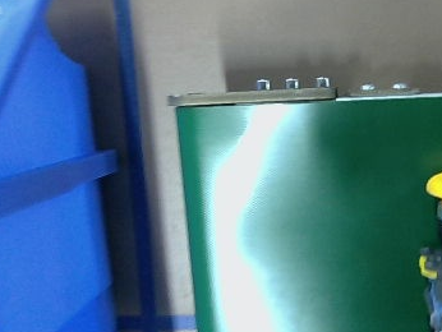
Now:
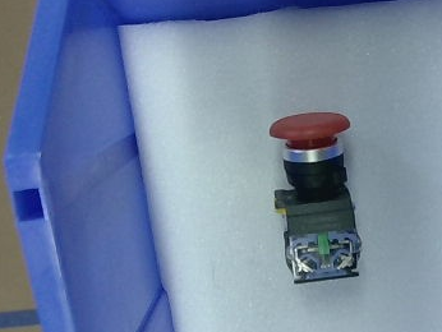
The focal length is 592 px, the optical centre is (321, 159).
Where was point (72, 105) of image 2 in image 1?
out of view
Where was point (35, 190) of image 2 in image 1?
out of view
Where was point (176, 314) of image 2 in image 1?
out of view
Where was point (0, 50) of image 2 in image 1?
out of view
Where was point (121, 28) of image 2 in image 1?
out of view
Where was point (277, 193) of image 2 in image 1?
out of view
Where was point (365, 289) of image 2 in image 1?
out of view
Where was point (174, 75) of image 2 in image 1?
out of view
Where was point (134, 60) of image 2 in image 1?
out of view
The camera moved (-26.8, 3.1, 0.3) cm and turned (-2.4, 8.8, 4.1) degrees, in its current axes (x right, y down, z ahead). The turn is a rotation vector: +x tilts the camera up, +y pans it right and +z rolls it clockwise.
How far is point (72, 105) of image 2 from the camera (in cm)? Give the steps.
In image 1: out of view, so can't triangulate
Estimated depth ≈ 22.7 cm
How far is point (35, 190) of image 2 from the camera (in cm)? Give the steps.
In image 1: out of view, so can't triangulate
Estimated depth ≈ 19.6 cm
